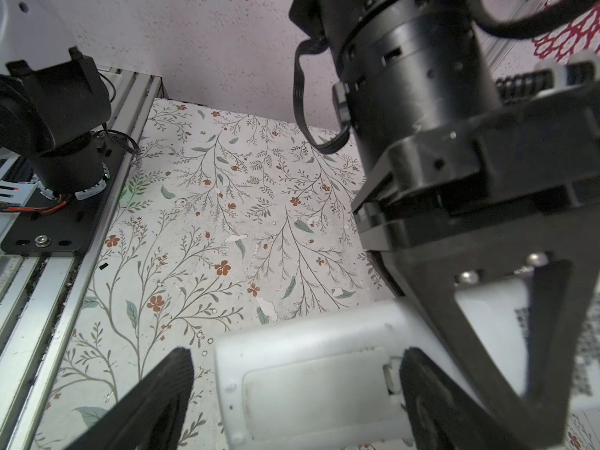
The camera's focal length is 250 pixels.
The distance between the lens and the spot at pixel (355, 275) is 36.3 cm.
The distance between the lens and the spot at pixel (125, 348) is 23.6 cm.
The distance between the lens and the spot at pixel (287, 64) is 55.2 cm.
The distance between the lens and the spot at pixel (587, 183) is 7.1 cm.
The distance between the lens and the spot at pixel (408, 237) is 8.0 cm.
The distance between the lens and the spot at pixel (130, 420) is 6.2 cm.
